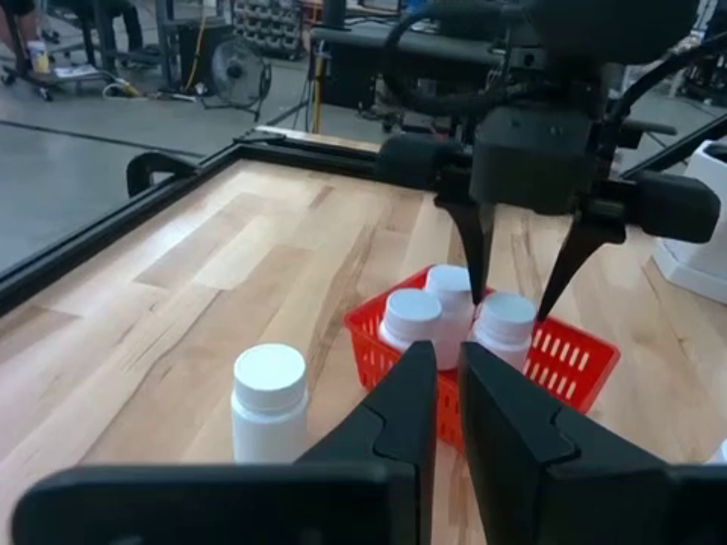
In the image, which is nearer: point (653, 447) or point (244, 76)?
point (653, 447)

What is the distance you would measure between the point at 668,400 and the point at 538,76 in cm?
26.9

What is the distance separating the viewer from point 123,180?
2.80 meters

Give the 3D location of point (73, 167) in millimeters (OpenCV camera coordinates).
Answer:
(-1628, -593, 2898)

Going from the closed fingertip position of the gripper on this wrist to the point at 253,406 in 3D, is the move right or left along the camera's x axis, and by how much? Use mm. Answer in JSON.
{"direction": "left", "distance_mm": 73}

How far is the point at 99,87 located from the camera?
163.57 inches

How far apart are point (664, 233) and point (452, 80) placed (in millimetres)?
871

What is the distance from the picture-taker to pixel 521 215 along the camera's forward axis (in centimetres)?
64.1

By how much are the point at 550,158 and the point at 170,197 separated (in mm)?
473

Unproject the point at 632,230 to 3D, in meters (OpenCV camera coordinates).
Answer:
(0.364, -0.056, 0.634)

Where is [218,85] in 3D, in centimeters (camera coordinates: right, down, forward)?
(-116.5, -152.1, 409.8)

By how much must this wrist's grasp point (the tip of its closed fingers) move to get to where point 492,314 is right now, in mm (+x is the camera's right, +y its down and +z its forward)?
(64, 6, 199)

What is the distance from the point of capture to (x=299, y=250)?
20.02 inches

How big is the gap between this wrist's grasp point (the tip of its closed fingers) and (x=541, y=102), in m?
0.19

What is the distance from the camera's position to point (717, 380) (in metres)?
0.38

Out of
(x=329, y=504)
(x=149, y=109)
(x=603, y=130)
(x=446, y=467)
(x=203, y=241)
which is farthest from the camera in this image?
(x=149, y=109)

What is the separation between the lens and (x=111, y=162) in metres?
3.00

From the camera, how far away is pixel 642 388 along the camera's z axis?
0.36m

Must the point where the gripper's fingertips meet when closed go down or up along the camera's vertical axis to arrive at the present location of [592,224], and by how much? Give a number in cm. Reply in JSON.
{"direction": "up", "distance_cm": 4.6}

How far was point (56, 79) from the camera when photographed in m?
3.93

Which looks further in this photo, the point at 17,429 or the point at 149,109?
the point at 149,109

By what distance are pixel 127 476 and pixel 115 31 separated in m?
5.11

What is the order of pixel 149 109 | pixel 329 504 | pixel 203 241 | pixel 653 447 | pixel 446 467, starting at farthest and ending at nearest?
pixel 149 109, pixel 203 241, pixel 653 447, pixel 446 467, pixel 329 504

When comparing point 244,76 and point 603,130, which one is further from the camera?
point 244,76

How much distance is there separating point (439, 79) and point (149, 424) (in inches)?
36.51

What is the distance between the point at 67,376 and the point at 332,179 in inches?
17.10

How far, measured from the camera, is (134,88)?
4.18 meters
